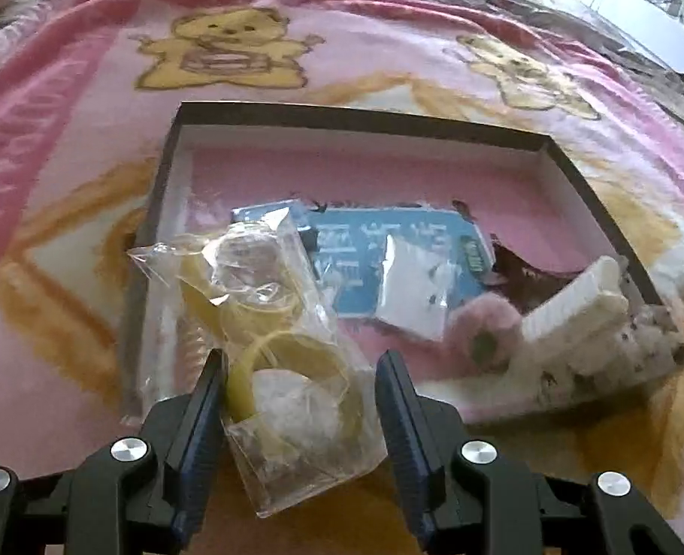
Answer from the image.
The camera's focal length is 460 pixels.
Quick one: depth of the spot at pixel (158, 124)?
I'd say 324 millimetres.
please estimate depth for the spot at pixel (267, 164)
The spot at pixel (267, 164) sits about 310 millimetres away.
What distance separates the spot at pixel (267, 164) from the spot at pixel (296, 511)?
I'd say 224 millimetres.
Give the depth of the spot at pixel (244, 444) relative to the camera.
106 millimetres, roughly.
